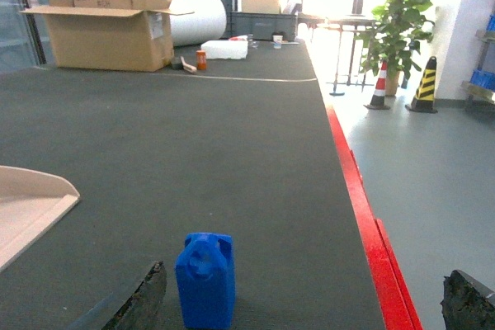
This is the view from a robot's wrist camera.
The forward distance from the fingertips along the approach axis to the small blue plastic block seen at (204, 268) is 13.1 cm.
Seen from the wrist camera, the small blue plastic block seen at (204, 268) is offset from the fingertips by 6.9 cm to the left.
The gripper, to aim squarely at the small blue plastic block seen at (204, 268), must move in the image down.
